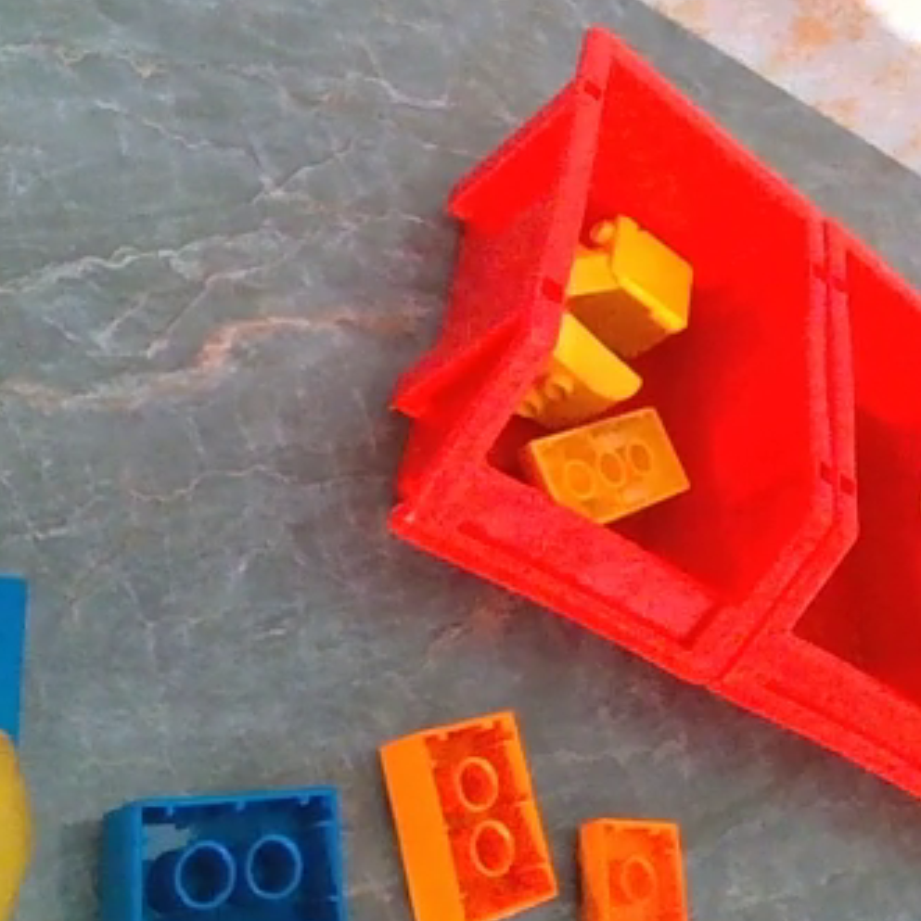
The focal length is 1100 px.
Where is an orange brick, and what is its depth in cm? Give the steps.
Pixel: (474, 822)
Opposite edges: (399, 843), (539, 808)
Size in pixels = √((539 - 399)² + (843 - 808)²) = 144 px
Actual size ≈ 3.7 cm
Depth = focal length · actual size / size in pixels = 1100 · 3.7 / 144 = 28.3 cm
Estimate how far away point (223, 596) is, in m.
0.282
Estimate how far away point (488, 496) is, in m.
0.298
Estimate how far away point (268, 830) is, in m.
0.251
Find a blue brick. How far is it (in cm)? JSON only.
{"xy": [221, 877], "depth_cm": 23.3}
